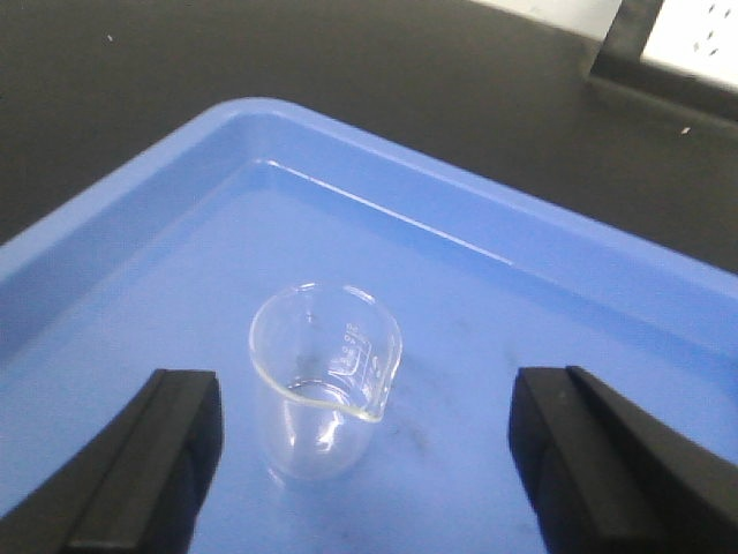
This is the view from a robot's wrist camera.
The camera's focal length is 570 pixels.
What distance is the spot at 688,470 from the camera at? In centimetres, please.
7.7 centimetres
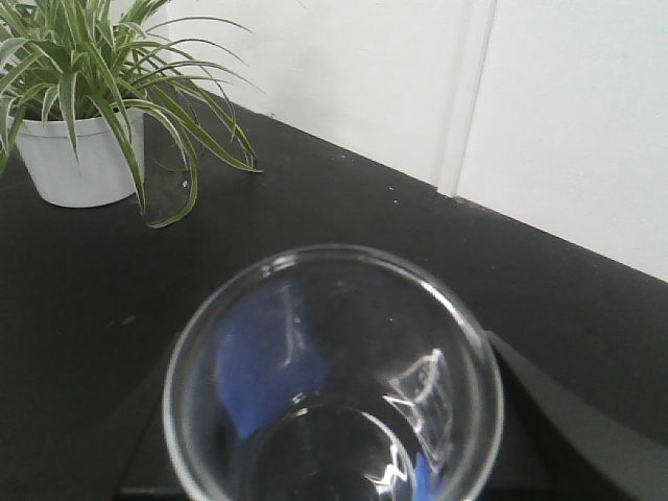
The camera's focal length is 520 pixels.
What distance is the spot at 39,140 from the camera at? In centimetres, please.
63.8 centimetres
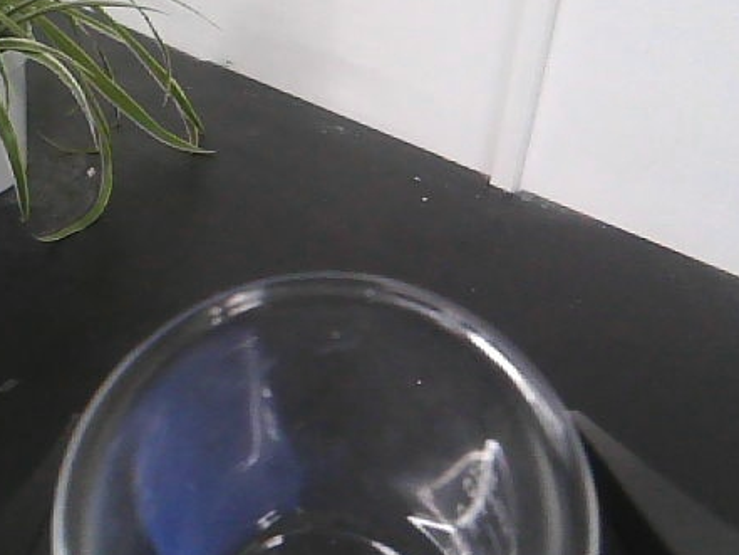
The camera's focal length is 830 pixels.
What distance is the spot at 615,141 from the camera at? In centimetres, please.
75.9 centimetres
